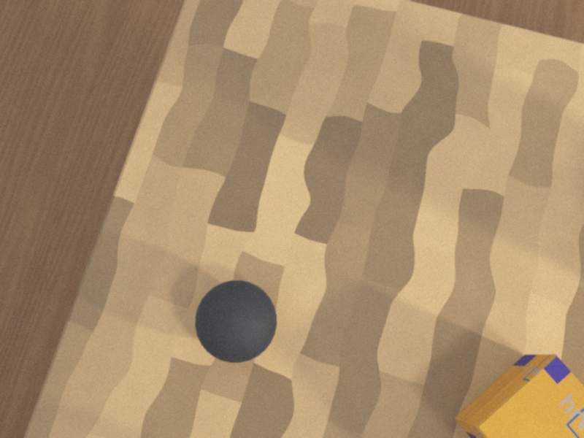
I wonder if the ball at (236, 321) is further away from the camera than point (323, 255). Answer yes or no. -> No
From this vantage point, how far off is point (401, 422)? Use centimetres. Digits only. -> 29.3
please estimate depth for point (553, 422)
Use centimetres. Digits only. -> 25.7
Can you see whether point (246, 331) or point (434, 176) is farther from the camera? -> point (434, 176)
Tell me if point (231, 339) is nearer to the camera than 40 cm. Answer yes or no. -> Yes
